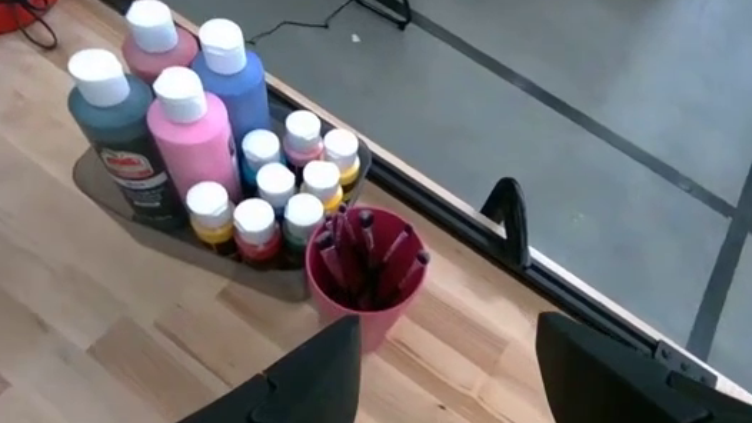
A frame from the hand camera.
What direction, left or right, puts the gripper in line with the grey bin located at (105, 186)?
left
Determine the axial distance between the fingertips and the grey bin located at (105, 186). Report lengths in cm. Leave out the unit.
24.4
